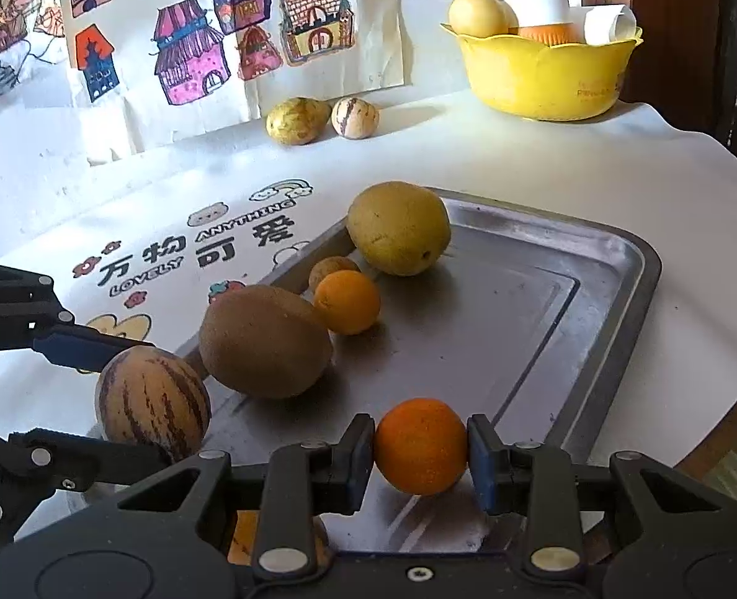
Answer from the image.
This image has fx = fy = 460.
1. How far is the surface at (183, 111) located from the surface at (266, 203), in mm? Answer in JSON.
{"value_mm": 173}
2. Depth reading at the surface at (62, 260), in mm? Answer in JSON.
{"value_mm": 390}
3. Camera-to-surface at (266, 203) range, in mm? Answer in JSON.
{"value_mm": 388}
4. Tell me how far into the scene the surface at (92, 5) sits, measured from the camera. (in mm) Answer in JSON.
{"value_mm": 333}
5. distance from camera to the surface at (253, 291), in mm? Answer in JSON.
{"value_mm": 216}
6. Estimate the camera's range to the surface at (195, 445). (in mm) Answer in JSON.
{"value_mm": 165}
